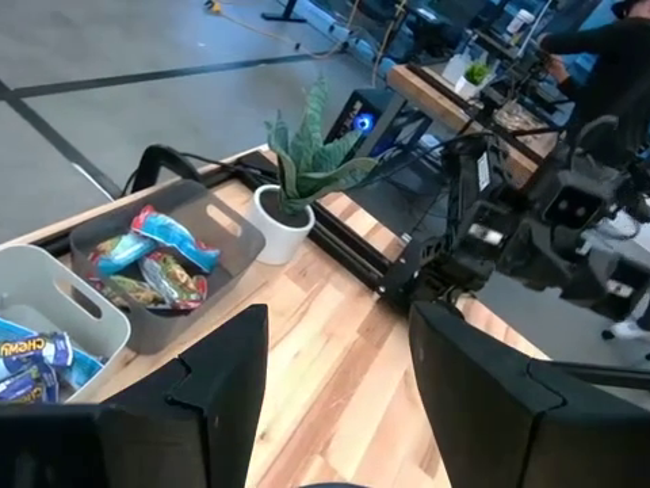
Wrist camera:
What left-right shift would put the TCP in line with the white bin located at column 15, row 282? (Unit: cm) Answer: left: 28.1
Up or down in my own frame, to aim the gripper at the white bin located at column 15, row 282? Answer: down
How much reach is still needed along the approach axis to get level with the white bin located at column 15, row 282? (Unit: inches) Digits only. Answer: 10.9
